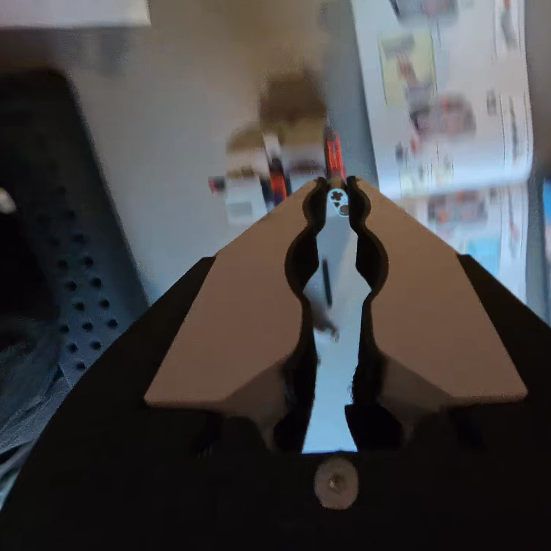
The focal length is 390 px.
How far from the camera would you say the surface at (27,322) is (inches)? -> About 15 in from the camera.
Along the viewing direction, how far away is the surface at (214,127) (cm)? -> 32 cm.
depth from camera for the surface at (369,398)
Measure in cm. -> Depth: 41 cm.
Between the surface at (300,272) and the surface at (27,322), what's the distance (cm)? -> Looks like 35 cm.
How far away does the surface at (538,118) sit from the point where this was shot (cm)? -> 26 cm from the camera.
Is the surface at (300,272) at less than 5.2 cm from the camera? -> No
